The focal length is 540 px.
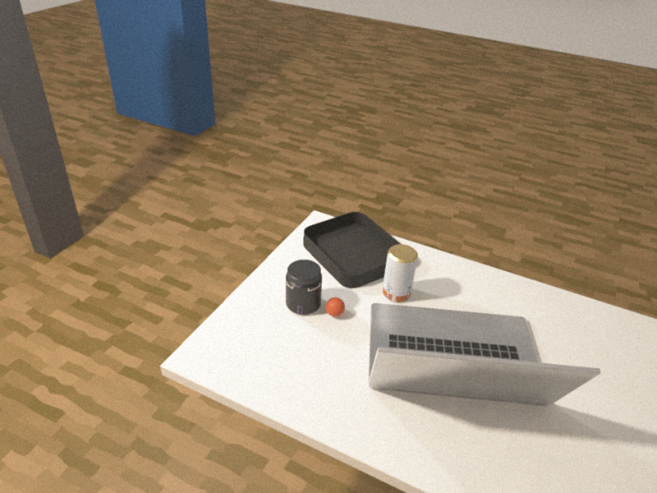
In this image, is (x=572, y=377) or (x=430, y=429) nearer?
(x=572, y=377)

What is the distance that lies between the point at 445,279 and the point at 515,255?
1245 mm

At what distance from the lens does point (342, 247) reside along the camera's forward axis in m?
1.388

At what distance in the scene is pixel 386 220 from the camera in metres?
2.596

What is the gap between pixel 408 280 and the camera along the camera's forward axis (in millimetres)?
1198

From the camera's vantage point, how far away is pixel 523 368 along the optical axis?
84.9 centimetres

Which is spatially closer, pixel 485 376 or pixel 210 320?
pixel 485 376

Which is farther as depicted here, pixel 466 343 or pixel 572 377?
pixel 466 343

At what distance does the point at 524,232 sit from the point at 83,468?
2.045m

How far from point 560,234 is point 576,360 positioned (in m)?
1.592

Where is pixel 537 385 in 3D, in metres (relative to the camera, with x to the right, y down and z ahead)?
(0.355, 0.236, 0.920)

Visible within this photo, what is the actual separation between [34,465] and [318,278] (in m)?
1.043

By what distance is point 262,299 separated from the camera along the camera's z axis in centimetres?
122.3

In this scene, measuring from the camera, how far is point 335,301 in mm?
1167

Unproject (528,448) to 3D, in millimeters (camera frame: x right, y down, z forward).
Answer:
(350, 353, 950)

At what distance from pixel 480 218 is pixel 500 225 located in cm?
9.8

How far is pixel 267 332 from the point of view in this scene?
1142 mm

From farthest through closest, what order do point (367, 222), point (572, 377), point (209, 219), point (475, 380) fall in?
point (209, 219), point (367, 222), point (475, 380), point (572, 377)

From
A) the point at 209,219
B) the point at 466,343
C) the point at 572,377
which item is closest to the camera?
the point at 572,377

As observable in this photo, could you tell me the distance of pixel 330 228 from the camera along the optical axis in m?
1.442

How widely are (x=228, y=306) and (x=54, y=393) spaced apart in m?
0.893

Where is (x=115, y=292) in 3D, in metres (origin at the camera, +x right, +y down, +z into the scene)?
(-0.828, 0.177, 2.107)

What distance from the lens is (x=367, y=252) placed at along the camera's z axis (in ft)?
4.515
